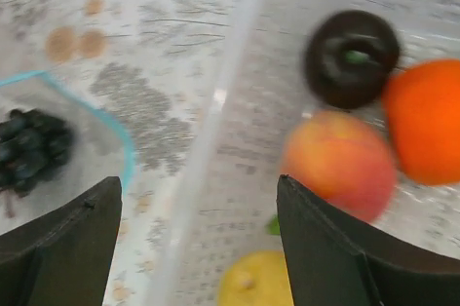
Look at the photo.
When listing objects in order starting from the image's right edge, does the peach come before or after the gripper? before
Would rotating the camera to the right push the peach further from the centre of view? no
